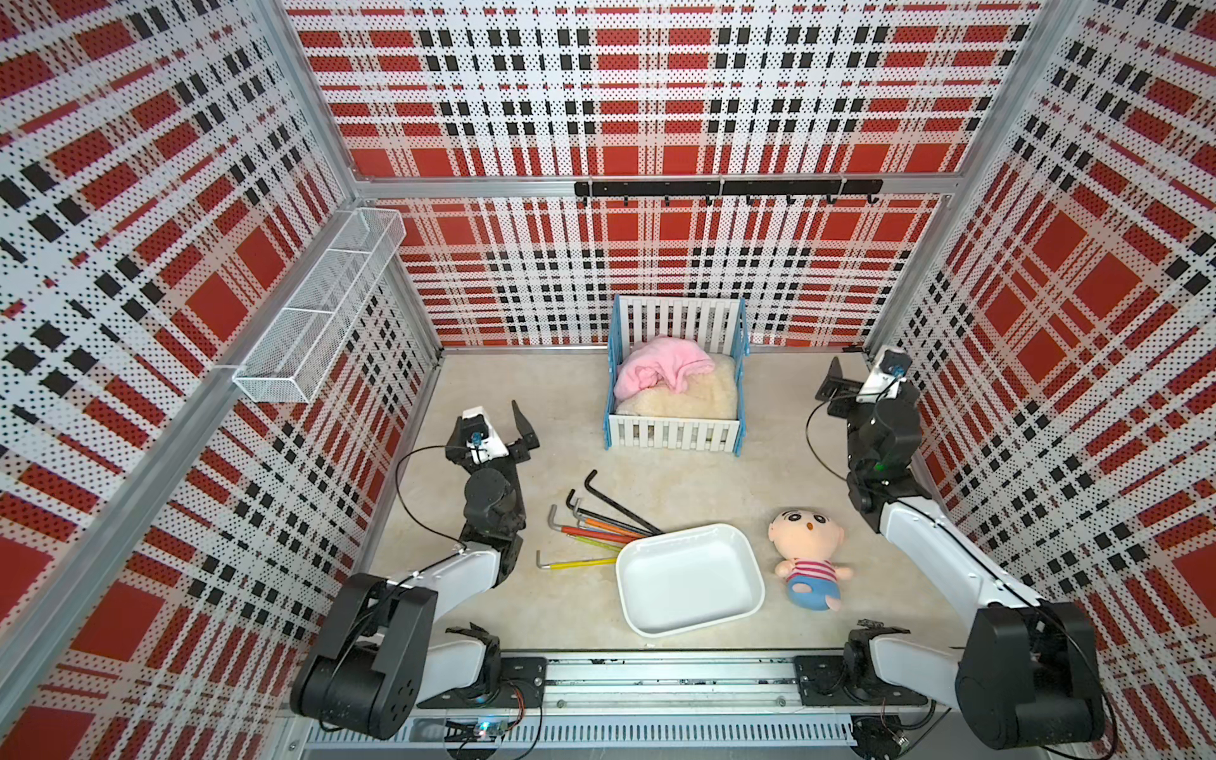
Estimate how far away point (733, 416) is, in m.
1.019
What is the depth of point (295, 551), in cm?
76.9
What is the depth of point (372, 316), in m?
1.008
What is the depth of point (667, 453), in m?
1.042
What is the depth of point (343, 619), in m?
0.441
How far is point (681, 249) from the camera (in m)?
1.068
